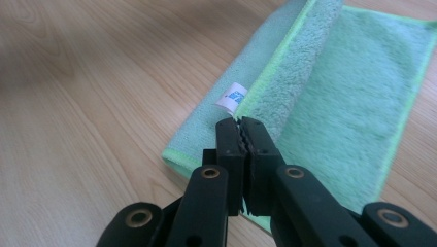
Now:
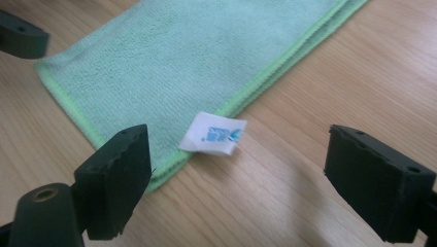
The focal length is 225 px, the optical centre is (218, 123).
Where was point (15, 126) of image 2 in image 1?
[123, 105]
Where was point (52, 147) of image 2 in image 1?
[150, 121]
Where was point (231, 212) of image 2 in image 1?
hidden
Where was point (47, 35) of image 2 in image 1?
moved
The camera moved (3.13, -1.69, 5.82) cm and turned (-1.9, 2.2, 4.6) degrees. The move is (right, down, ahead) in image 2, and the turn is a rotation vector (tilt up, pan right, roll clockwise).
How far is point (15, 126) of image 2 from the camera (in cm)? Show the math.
In image 1: (123, 105)
Lens distortion: small
Without the rotation = (123, 105) rotated by (1.9, -2.2, -4.6) degrees = (111, 105)
Disparity in x = 111 − 15 = 96 px
Pixels from centre = 111 − 218 = -107 px
Depth = (focal length × move right − pixels from centre × move ahead) ÷ disparity = (225 × 3.13 − (-107) × 5.82) ÷ 96 = (704.25 − (-622.74)) ÷ 96 = 1326.99 ÷ 96 = 13.8 cm
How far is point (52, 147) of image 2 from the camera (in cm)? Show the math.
In image 1: (150, 121)
Lens distortion: small
Without the rotation = (150, 121) rotated by (1.9, -2.2, -4.6) degrees = (140, 119)
Disparity in x = 140 − 52 = 88 px
Pixels from centre = 140 − 218 = -78 px
Depth = (focal length × move right − pixels from centre × move ahead) ÷ disparity = (225 × 3.13 − (-78) × 5.82) ÷ 88 = (704.25 − (-453.96)) ÷ 88 = 1158.21 ÷ 88 = 13.2 cm
